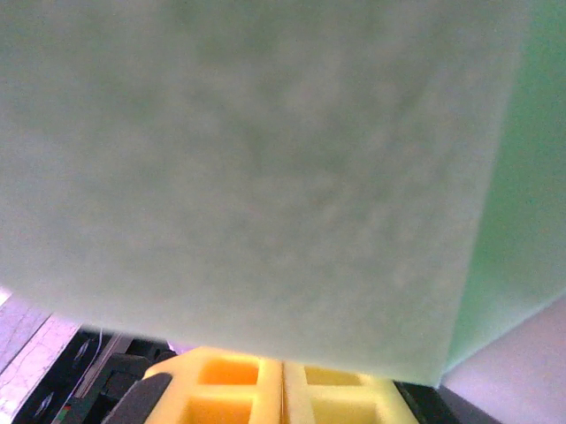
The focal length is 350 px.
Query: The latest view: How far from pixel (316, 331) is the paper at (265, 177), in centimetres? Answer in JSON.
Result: {"answer_cm": 3.0}
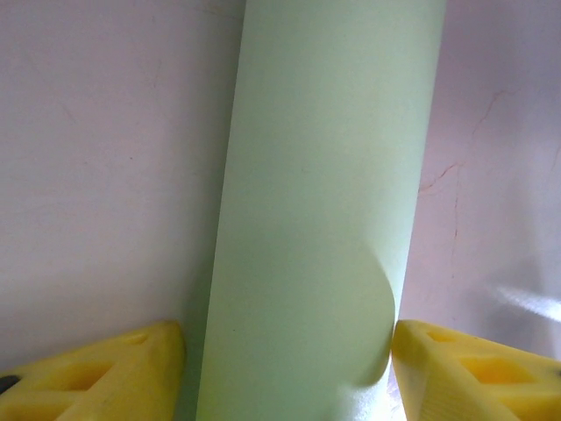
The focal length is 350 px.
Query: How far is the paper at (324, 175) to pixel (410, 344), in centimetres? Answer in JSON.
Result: {"answer_cm": 4.5}
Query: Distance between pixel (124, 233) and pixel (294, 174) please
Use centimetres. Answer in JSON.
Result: {"answer_cm": 4.4}
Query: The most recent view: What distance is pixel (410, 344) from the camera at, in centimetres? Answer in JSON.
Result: {"answer_cm": 8.2}
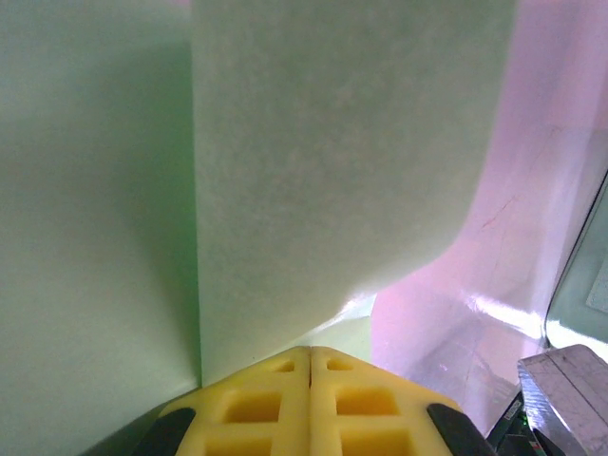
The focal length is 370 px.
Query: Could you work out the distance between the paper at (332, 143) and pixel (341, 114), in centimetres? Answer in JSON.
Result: {"answer_cm": 0.6}
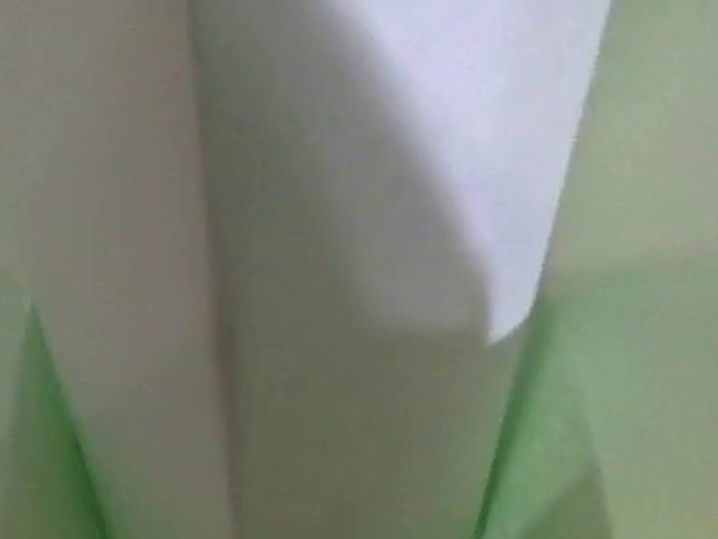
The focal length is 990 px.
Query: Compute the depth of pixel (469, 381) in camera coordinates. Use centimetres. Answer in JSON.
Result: {"answer_cm": 7.5}
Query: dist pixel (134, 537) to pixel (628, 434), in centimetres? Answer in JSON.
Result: {"answer_cm": 4.5}
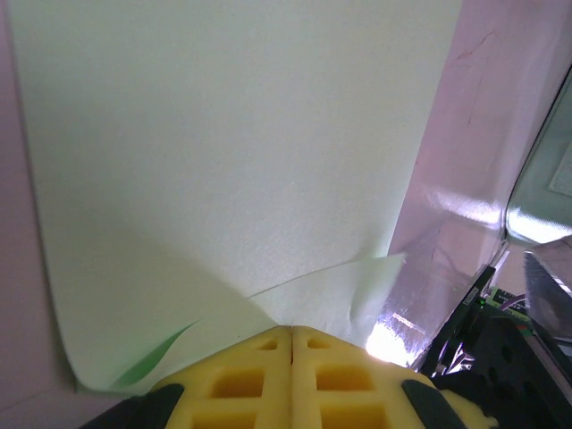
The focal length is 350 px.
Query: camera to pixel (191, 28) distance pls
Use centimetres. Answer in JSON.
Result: {"answer_cm": 4.6}
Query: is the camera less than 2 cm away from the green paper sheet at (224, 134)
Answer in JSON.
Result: {"answer": false}
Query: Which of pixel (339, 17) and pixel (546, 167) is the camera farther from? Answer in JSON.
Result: {"answer": "pixel (546, 167)"}
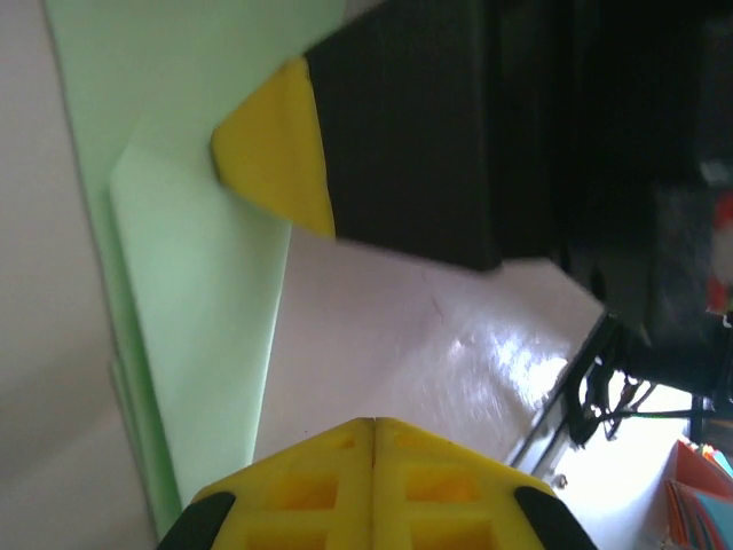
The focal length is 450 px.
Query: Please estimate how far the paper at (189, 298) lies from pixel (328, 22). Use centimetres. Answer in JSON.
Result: {"answer_cm": 8.7}
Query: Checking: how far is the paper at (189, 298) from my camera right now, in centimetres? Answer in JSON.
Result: {"answer_cm": 11.2}
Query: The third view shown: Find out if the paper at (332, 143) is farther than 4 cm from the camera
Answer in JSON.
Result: {"answer": true}
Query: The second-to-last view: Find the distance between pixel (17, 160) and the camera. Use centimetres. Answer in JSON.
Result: {"answer_cm": 3.7}
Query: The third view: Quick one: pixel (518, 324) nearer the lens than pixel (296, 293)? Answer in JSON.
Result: {"answer": false}
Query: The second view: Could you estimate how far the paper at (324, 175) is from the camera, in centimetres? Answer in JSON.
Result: {"answer_cm": 7.9}
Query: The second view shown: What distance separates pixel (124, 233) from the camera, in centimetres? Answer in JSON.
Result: {"answer_cm": 8.4}
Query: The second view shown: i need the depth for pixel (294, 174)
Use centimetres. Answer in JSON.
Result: {"answer_cm": 7.8}
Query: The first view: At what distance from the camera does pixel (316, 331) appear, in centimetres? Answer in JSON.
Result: {"answer_cm": 6.3}
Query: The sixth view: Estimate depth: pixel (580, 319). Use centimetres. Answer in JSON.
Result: {"answer_cm": 30.4}
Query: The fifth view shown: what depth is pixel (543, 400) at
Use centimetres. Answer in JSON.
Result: {"answer_cm": 12.2}
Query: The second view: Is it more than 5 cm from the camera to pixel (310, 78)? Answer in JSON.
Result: {"answer": true}
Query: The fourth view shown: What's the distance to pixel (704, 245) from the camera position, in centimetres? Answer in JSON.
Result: {"answer_cm": 8.8}
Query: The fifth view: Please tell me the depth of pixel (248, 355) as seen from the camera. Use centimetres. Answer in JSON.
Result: {"answer_cm": 7.4}
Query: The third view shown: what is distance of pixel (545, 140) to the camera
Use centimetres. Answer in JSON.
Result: {"answer_cm": 19.5}
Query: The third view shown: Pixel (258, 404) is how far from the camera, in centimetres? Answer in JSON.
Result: {"answer_cm": 7.3}
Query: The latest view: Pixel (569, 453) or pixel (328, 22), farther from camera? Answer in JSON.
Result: {"answer": "pixel (569, 453)"}
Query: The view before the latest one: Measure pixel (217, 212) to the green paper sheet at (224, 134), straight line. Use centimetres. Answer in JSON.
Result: {"answer_cm": 1.3}
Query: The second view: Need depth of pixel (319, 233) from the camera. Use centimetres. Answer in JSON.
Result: {"answer_cm": 8.0}
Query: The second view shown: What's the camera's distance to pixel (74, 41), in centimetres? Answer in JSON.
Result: {"answer_cm": 7.3}
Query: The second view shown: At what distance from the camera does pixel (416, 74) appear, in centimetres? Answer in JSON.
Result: {"answer_cm": 8.6}
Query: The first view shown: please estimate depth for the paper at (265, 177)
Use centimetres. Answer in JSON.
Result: {"answer_cm": 5.3}
